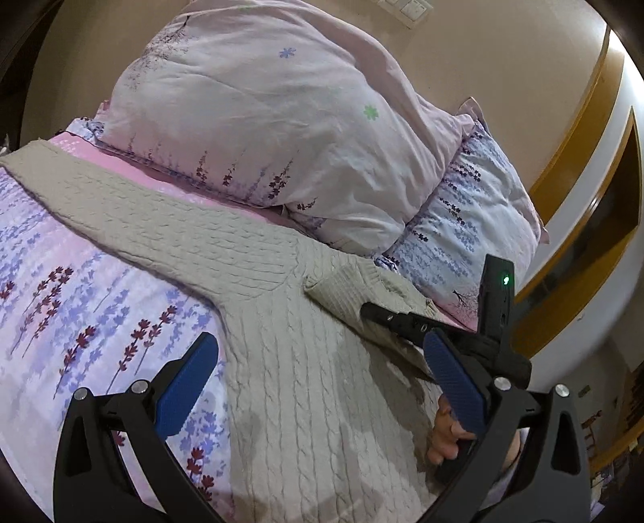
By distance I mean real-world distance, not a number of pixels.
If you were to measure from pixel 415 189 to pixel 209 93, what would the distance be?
32.2cm

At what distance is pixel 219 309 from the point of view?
187mm

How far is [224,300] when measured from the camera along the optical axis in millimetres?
191

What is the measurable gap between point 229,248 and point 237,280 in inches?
1.80

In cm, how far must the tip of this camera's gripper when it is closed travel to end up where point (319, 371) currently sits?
9.0

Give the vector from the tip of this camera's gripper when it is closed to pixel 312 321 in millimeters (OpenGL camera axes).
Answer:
(-8, -24, -110)

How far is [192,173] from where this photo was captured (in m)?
0.28

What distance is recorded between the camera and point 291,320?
22.3 cm

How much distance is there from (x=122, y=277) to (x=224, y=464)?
0.517 feet

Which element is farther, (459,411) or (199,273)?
(199,273)

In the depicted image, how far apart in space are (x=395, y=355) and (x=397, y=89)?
36.0cm

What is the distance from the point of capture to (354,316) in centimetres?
25.7

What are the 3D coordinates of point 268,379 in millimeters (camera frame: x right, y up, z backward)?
(-39, -87, -166)

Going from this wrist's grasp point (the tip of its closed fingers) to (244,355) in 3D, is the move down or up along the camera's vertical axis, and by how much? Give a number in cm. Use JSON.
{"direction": "down", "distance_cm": 3.4}

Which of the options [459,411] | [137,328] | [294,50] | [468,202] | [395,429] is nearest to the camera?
[459,411]

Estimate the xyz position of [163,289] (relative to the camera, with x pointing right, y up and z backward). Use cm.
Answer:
(-13.0, -2.3, -17.3)

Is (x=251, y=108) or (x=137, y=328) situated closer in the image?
(x=137, y=328)

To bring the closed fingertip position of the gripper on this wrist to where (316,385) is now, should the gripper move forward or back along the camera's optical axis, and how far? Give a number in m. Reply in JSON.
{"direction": "forward", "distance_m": 0.055}

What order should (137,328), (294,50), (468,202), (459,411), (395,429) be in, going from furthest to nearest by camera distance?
(468,202) > (294,50) > (395,429) > (137,328) > (459,411)

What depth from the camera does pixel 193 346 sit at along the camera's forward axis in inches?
3.53

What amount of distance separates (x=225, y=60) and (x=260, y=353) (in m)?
0.32

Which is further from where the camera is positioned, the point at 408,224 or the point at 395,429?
the point at 408,224

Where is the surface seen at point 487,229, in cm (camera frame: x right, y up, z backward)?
(33.3, 6.5, -41.6)

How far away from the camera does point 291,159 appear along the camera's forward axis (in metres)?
0.28

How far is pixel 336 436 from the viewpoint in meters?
0.16

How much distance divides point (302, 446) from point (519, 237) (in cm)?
58.5

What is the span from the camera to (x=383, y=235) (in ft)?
1.25
